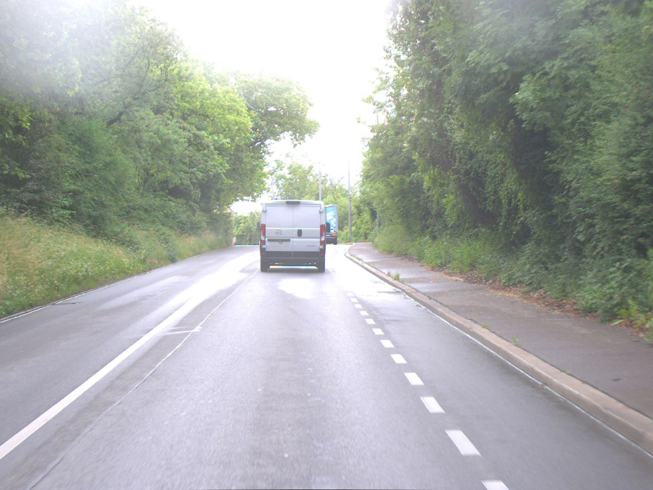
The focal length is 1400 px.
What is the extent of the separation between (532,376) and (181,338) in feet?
19.9

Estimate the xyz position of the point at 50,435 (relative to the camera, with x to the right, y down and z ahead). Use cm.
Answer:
(-203, 139, 1024)

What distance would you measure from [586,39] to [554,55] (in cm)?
198

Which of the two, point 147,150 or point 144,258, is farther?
point 147,150

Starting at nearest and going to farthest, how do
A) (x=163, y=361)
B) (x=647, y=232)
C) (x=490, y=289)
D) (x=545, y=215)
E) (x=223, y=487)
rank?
1. (x=223, y=487)
2. (x=163, y=361)
3. (x=647, y=232)
4. (x=545, y=215)
5. (x=490, y=289)

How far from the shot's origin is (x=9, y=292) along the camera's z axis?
85.9 ft

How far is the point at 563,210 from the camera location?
25605mm

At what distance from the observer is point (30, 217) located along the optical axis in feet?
144

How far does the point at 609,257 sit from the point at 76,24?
1439 cm

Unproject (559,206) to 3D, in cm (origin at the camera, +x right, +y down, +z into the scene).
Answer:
(427, -70, 2568)

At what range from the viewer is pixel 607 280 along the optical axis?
2245 cm

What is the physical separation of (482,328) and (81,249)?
22459mm

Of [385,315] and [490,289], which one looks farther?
[490,289]

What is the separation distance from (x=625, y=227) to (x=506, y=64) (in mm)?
4002

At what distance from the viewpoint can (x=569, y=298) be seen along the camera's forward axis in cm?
2280

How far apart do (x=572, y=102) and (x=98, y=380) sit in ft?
37.0

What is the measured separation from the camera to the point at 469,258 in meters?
36.8

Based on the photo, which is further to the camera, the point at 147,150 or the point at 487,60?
the point at 147,150

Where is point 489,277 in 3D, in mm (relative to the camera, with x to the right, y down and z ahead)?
(3792, 744, 32676)

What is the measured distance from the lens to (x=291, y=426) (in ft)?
34.9

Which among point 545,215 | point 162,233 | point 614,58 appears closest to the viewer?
point 614,58

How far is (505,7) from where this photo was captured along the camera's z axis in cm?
2522

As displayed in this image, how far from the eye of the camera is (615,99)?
19.9m
